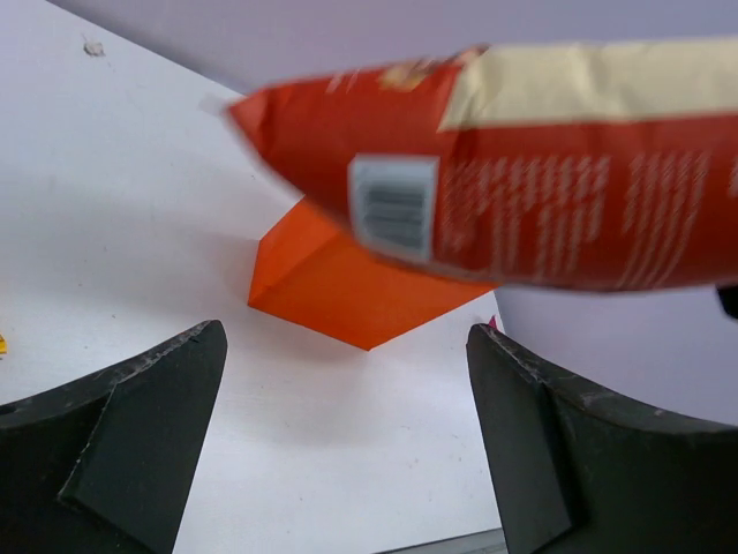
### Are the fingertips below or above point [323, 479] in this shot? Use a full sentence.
The fingertips appear above point [323, 479] in the shot.

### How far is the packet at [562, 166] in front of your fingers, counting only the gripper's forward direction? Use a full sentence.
Along the tool axis, the packet at [562, 166] sits beyond the tool tip by 5.2 centimeters.

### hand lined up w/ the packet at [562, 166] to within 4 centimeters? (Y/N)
N.

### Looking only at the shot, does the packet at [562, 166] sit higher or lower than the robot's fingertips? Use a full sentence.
In the shot, the packet at [562, 166] appears higher than the robot's fingertips.

